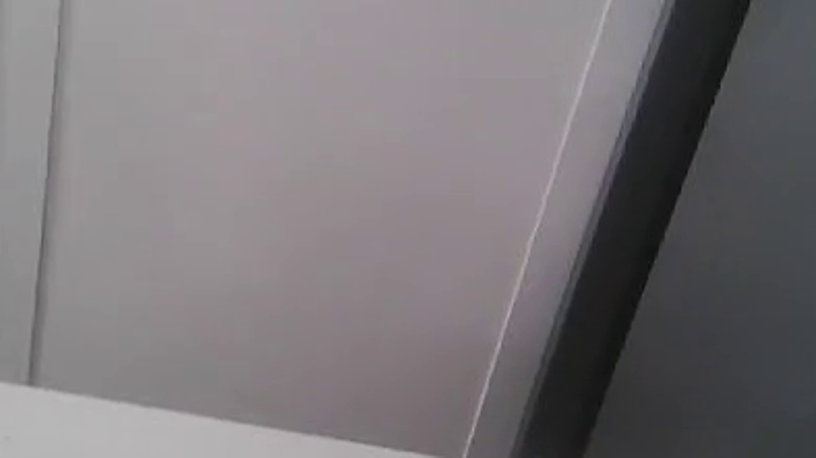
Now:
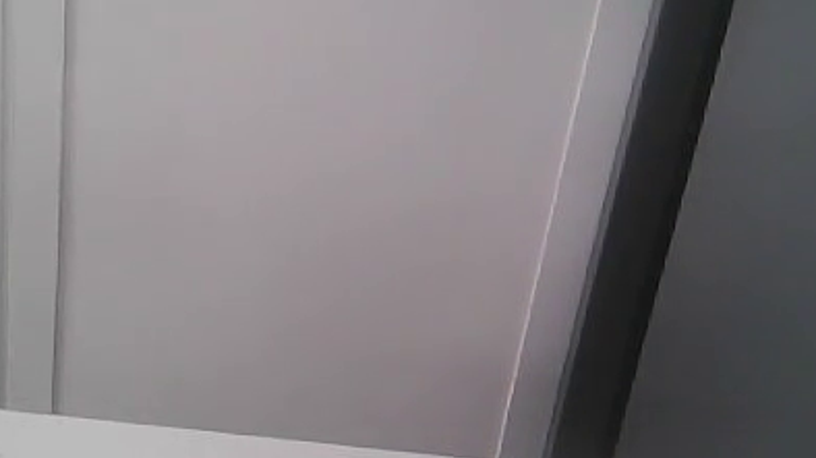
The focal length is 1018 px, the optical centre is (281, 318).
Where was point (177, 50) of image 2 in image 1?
[177, 5]
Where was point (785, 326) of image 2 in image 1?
[769, 327]
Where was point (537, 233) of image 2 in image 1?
[530, 215]
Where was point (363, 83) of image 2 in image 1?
[365, 53]
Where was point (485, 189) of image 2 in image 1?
[481, 168]
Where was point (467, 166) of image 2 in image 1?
[464, 144]
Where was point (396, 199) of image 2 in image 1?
[391, 173]
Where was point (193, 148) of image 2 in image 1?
[188, 106]
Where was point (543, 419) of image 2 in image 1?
[521, 399]
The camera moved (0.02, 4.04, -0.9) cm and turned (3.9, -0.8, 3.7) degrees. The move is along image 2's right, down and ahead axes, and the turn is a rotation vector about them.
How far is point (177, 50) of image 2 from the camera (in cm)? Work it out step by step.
Same point in image 1: (177, 5)
Lens distortion: small
Corrected for the turn = (177, 5) rotated by (-3.9, 0.8, -3.7) degrees = (176, 86)
Shift in y = 86 - 50 = 36 px
Pixels from centre = 86 - 318 = -232 px
Depth = (focal length · move down - pixels from centre · move ahead) / shift = (1018 · 4.04 - (-232) · (-0.9)) / 36 = (4112.72 - 208.8) / 36 = 3903.92 / 36 = 108.4 cm
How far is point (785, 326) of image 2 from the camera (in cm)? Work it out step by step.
Same point in image 1: (769, 327)
Lens distortion: small
Corrected for the turn = (769, 327) rotated by (-3.9, 0.8, -3.7) degrees = (789, 364)
Shift in y = 364 - 326 = 38 px
Pixels from centre = 364 - 318 = 46 px
Depth = (focal length · move down - pixels from centre · move ahead) / shift = (1018 · 4.04 - 46 · (-0.9)) / 38 = (4112.72 - (-41.4)) / 38 = 4154.12 / 38 = 109.3 cm
